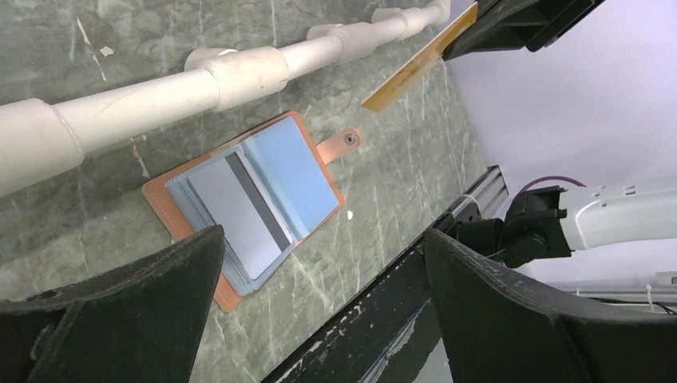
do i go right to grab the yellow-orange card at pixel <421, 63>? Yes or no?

yes

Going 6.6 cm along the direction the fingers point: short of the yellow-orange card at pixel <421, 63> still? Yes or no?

yes

